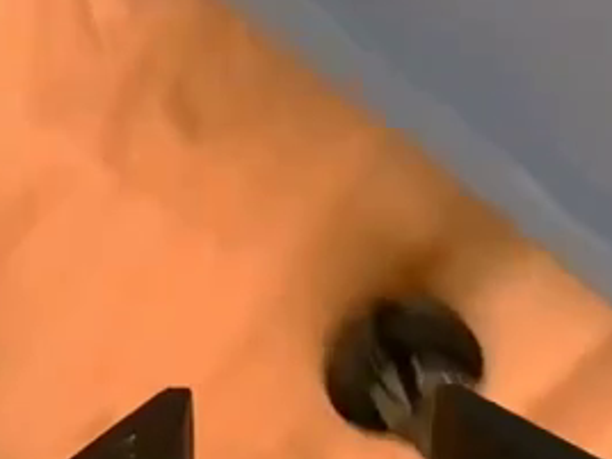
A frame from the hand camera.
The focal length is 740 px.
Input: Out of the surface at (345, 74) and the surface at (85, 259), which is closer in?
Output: The surface at (345, 74).
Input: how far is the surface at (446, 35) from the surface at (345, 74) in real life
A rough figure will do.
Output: 3cm.
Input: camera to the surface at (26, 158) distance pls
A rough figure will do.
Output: 17cm.
